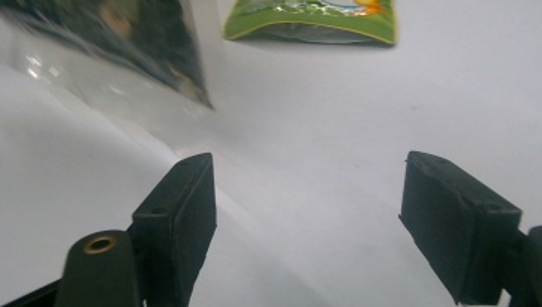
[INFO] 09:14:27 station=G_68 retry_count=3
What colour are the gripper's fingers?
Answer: The gripper's fingers are black.
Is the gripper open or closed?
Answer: The gripper is open.
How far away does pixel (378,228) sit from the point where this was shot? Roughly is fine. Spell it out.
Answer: sixteen centimetres
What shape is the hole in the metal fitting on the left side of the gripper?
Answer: Round
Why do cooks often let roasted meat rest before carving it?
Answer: Resting lets the juices settle back through the meat so that less runs out when it is cut.
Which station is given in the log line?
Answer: The station is G_68.
